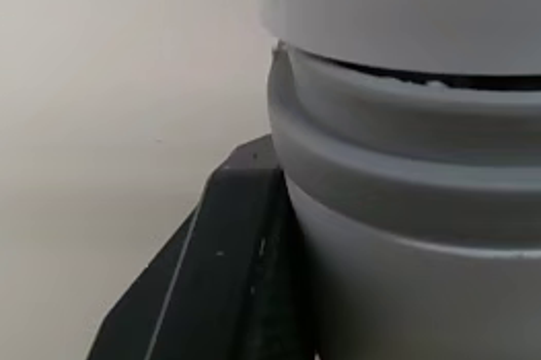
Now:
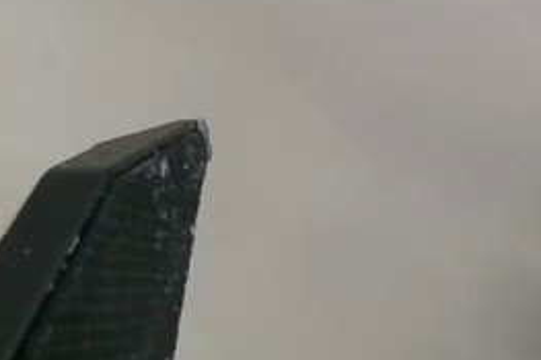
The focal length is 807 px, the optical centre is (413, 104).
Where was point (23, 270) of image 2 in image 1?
on the gripper
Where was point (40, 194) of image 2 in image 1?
on the gripper
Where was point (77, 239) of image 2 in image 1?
on the gripper
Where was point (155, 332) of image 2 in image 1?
on the gripper
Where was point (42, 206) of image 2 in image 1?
on the gripper
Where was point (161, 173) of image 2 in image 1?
on the gripper
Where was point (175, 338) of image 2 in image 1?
on the gripper
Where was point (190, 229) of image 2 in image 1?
on the gripper
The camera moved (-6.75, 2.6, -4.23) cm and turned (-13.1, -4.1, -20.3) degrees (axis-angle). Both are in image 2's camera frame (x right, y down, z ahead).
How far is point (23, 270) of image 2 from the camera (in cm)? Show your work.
Same point in image 1: it moves with the camera, so can't triangulate
Estimated depth ≈ 6.3 cm
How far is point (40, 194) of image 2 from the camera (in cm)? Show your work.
Same point in image 1: it moves with the camera, so can't triangulate
Estimated depth ≈ 7.2 cm
